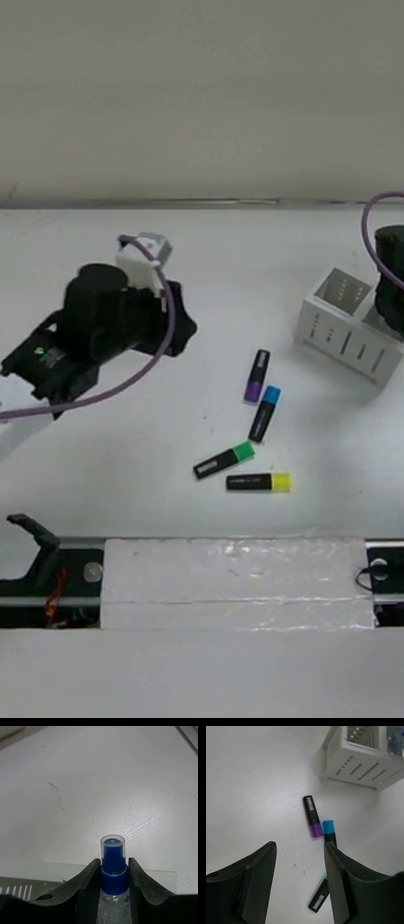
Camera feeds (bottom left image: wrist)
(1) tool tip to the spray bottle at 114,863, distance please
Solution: Estimated at 2 cm.
